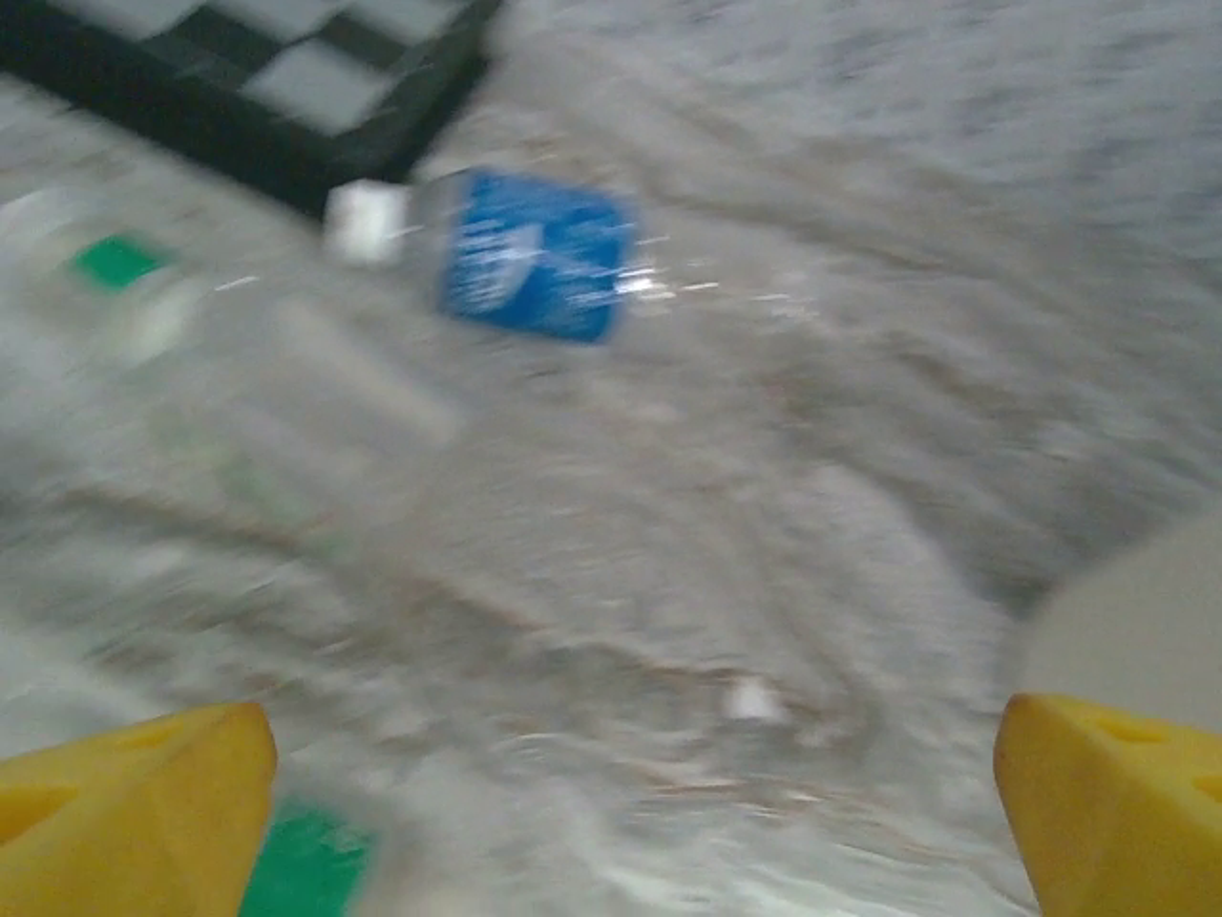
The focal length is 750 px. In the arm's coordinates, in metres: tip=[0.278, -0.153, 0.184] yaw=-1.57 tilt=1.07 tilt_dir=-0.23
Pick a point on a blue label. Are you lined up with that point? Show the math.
Blue label: at (541, 256)
Spot straight below the gripper: (418, 860)
Offset right in the picture ≈ 0.007 m
Offset up in the picture ≈ 0.203 m
Picture right, in the arm's axes = (cos(yaw), sin(yaw)) = (cos(-1.57), sin(-1.57)) = (0.001, -1.000)
Picture up, in the arm's axes = (-sin(yaw), cos(yaw)) = (1.000, 0.001)
Move = offset right × picture right + offset up × picture up = 0.007 × (0.001, -1.000) + 0.203 × (1.000, 0.001) = (0.203, -0.007) m
Target = tip + move = (0.278, -0.153) + (0.203, -0.007) = (0.481, -0.160) m
Length of the move = √(0.203² + (-0.007)²) = 0.203 m
Lined up (within 0.02 m)? 0.203 ≥ 0.02, so no
